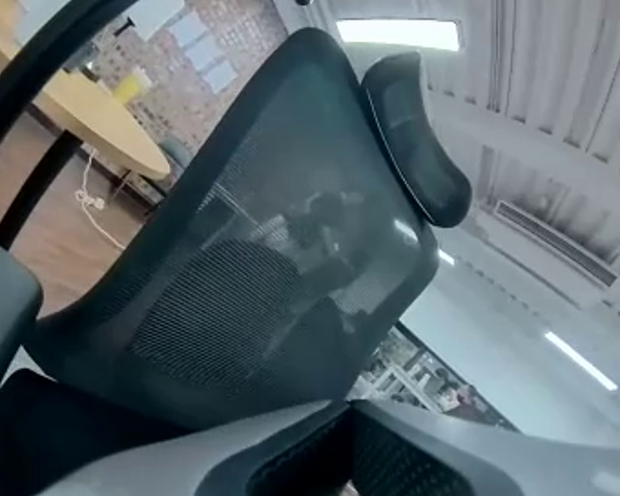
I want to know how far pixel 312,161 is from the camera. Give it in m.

0.349

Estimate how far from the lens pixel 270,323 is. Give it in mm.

358

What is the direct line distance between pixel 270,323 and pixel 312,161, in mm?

220

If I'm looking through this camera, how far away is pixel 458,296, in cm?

371.1

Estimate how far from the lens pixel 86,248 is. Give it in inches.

55.2

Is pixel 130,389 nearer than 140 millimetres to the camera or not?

No.

